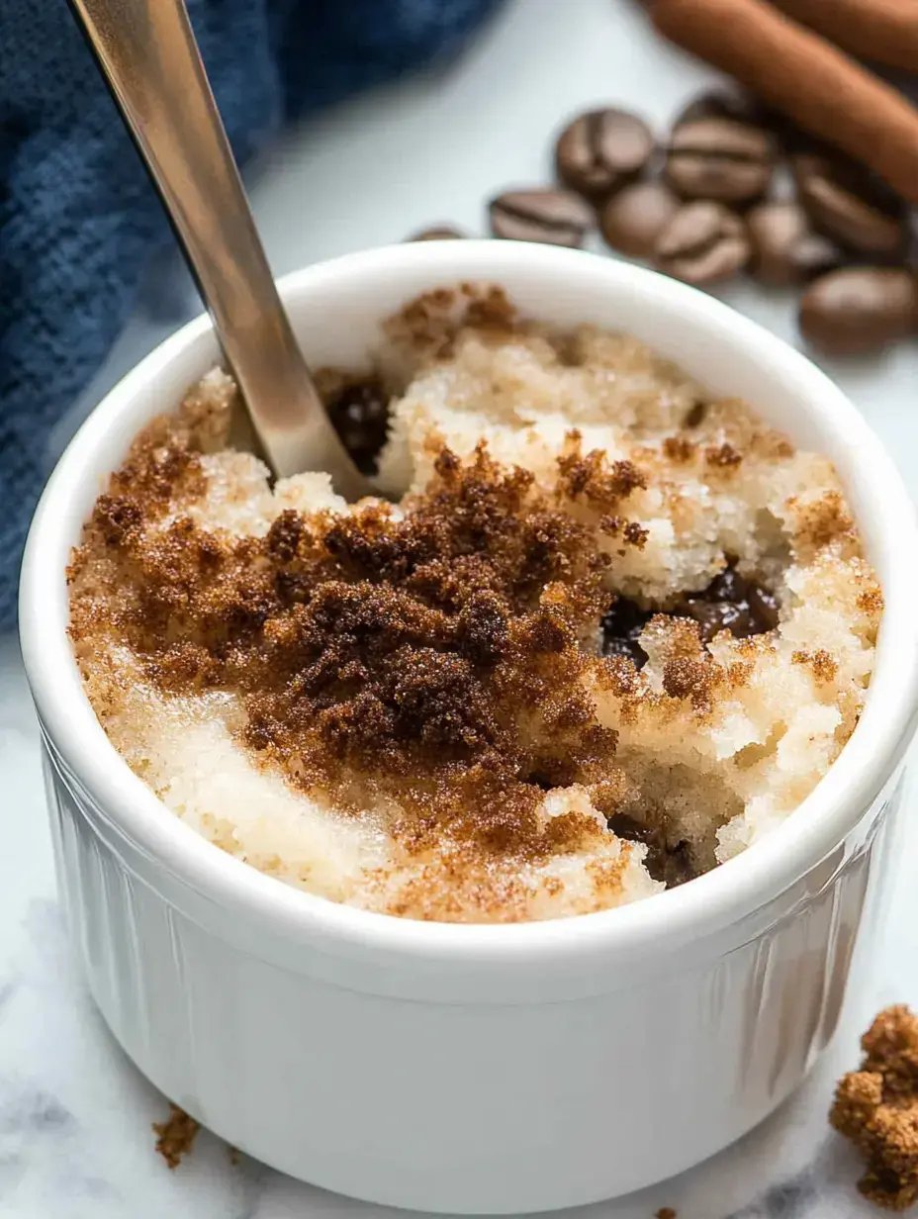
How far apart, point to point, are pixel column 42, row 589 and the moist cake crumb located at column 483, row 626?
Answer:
4.3 centimetres.
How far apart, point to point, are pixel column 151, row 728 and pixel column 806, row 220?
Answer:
15.4 centimetres.
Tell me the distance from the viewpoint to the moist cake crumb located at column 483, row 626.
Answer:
26.0 centimetres.
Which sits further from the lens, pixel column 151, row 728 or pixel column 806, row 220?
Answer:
Pixel column 806, row 220.
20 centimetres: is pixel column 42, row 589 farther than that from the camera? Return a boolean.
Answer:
True
